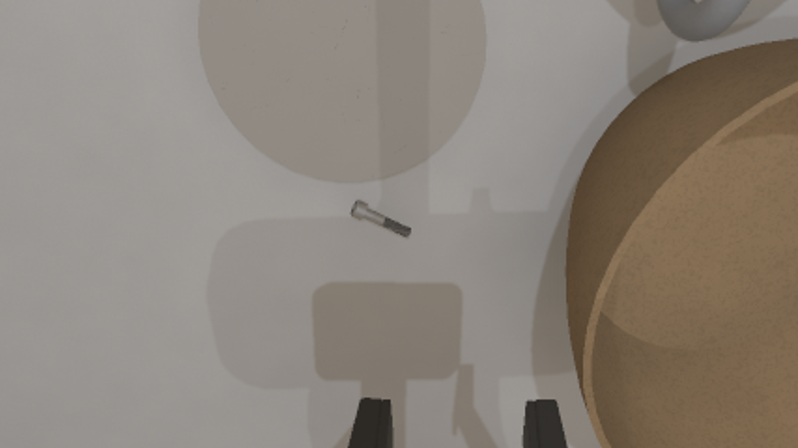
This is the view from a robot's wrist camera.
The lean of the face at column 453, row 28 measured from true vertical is 90°.
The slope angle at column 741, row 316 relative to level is 0°.
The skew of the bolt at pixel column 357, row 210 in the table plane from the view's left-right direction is 29°.
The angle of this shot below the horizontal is 65°.
